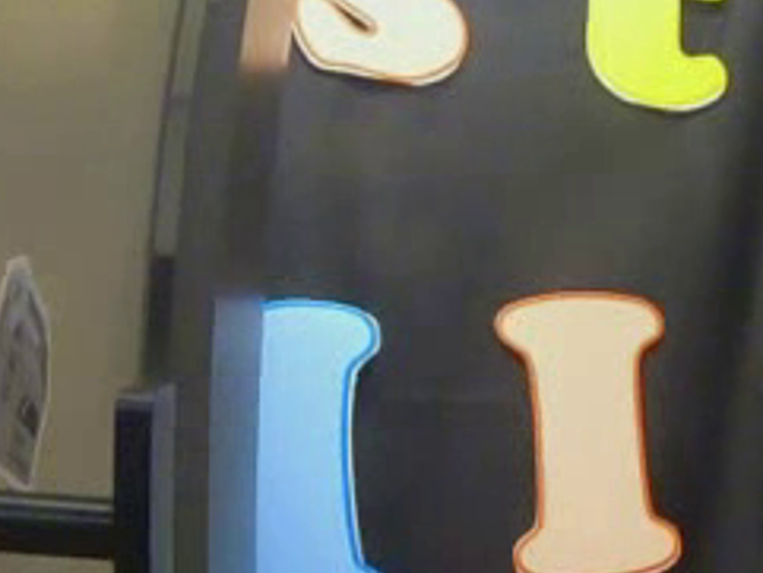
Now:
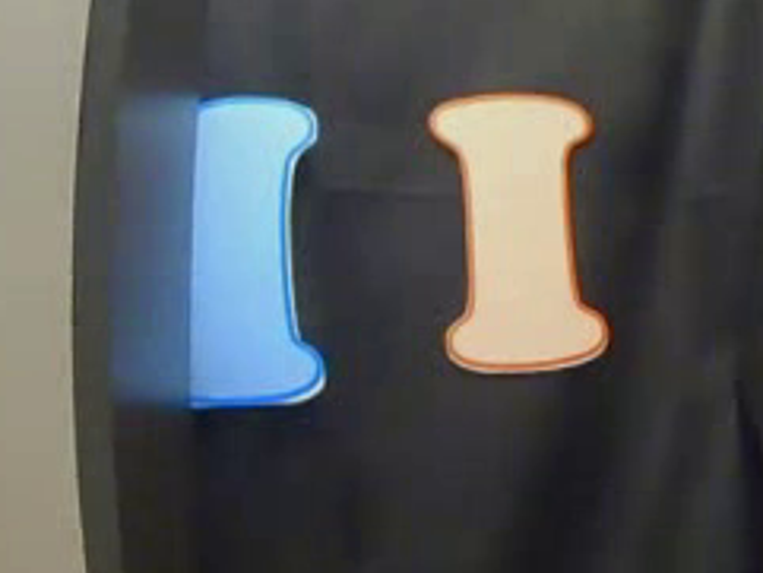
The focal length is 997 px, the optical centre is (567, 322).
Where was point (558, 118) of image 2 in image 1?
[629, 318]
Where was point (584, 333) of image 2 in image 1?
[656, 546]
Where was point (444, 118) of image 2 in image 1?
[511, 320]
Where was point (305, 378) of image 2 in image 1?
out of view
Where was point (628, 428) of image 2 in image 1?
out of view
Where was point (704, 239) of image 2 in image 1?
out of view
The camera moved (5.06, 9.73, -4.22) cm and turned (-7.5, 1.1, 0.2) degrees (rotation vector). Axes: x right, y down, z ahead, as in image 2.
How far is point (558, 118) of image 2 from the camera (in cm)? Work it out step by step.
In image 1: (629, 318)
Lens distortion: too large to triangulate
Depth by eye ~ 97.9 cm
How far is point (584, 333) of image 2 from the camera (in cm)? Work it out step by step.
In image 1: (656, 546)
Lens distortion: too large to triangulate
Depth by eye ~ 97.8 cm
